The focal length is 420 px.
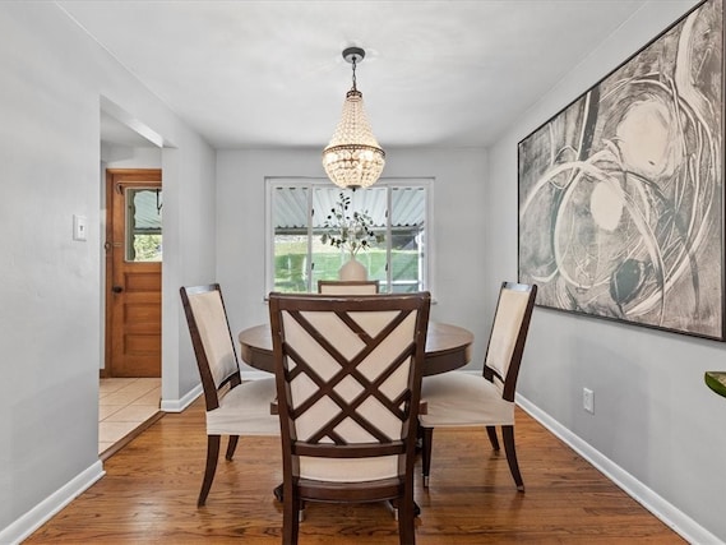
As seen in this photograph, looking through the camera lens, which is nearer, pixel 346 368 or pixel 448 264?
pixel 346 368

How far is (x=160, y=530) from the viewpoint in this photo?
1749mm

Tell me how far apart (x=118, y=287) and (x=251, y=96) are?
2.56 m

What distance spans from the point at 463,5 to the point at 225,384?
2.21 m

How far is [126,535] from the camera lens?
1.71m

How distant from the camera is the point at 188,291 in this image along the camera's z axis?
192 cm

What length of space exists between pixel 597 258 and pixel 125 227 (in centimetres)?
422

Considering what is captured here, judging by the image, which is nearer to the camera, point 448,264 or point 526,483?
point 526,483

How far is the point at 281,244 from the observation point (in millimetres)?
4424

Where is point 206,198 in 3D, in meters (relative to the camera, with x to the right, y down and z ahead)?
(-1.51, -0.71, 3.95)

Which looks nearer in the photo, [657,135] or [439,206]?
[657,135]

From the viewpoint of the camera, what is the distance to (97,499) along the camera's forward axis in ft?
6.50

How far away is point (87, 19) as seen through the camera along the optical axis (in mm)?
2030

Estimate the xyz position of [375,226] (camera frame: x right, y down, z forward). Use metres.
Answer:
(0.13, -0.49, 4.46)

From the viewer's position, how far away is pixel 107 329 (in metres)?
4.22

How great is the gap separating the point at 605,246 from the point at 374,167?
1362mm

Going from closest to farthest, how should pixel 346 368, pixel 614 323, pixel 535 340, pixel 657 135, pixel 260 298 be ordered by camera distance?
pixel 346 368, pixel 657 135, pixel 614 323, pixel 535 340, pixel 260 298

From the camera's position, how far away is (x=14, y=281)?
5.44 ft

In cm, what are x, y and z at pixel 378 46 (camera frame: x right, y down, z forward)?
(8, -125, 231)

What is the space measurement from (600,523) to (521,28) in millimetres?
2388

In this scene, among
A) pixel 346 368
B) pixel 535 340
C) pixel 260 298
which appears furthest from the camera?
pixel 260 298

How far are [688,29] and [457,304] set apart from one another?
2941 millimetres

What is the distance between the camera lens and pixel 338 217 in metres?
4.40
